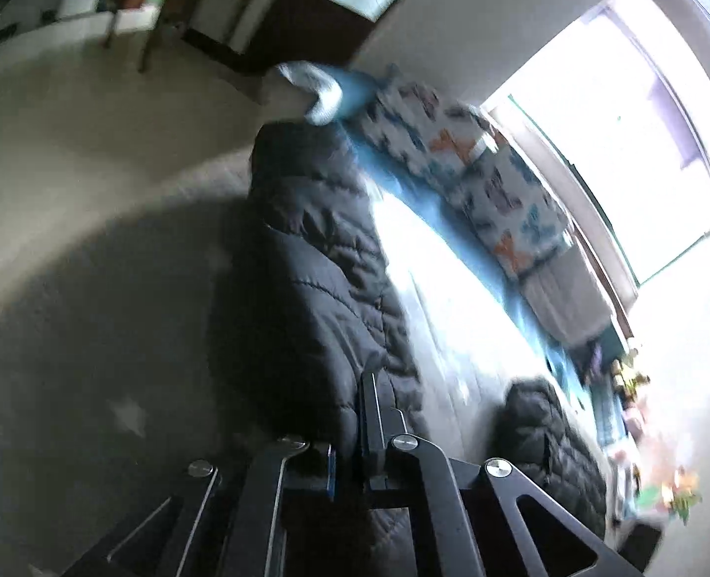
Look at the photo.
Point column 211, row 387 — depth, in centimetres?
16.6

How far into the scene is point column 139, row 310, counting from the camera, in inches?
6.4

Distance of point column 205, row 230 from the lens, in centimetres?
22.3

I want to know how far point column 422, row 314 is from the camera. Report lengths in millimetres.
316

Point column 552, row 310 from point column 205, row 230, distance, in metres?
2.146

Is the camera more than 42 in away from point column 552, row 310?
Yes

